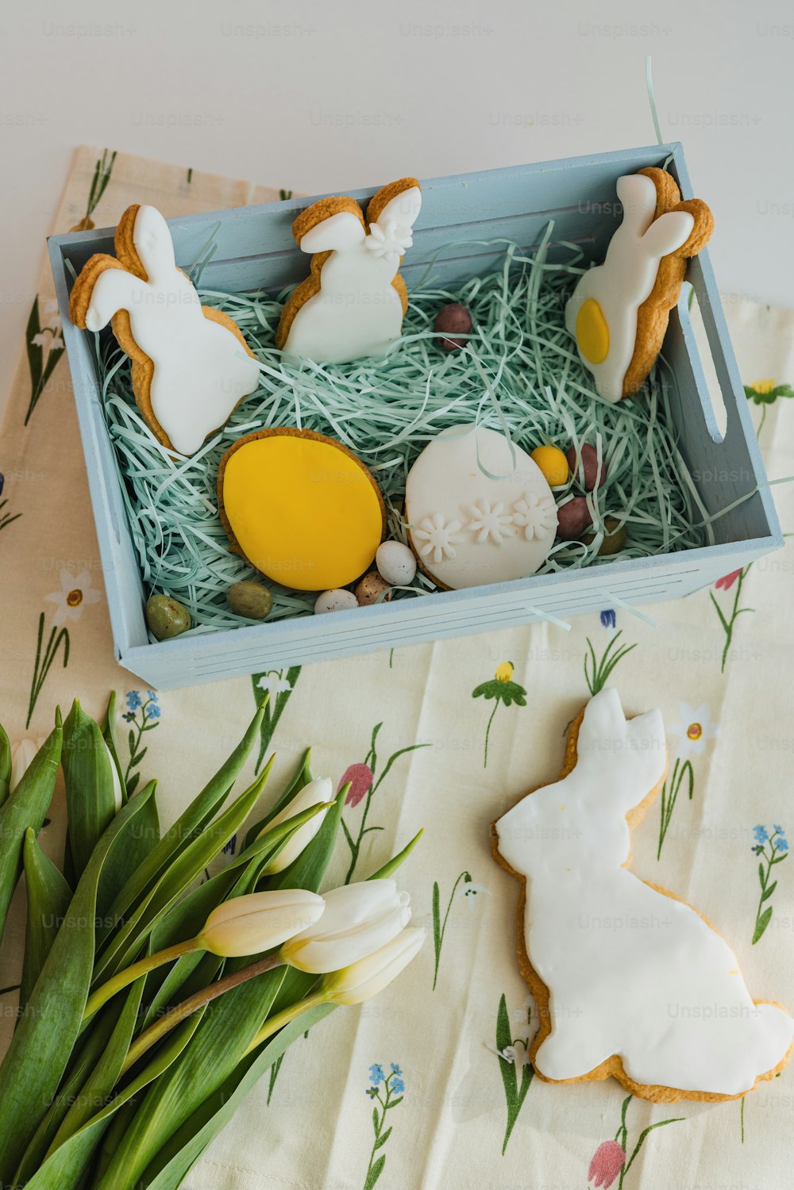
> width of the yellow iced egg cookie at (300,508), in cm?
6.7 centimetres
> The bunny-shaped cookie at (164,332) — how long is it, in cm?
9.6 centimetres
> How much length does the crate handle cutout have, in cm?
7.9 centimetres
